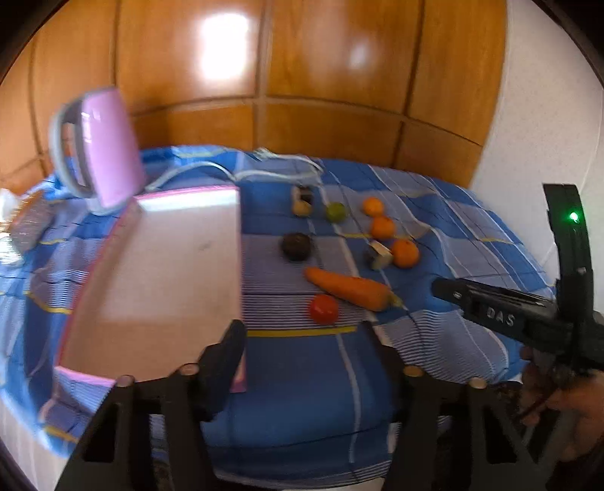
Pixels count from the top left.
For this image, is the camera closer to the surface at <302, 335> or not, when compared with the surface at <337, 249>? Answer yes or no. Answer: Yes.
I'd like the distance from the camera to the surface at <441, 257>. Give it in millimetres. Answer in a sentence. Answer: From the viewpoint of this photo, the surface at <441, 257> is 295 millimeters away.
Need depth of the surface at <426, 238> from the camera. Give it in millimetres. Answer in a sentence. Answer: The surface at <426, 238> lies at roughly 331 millimeters from the camera.
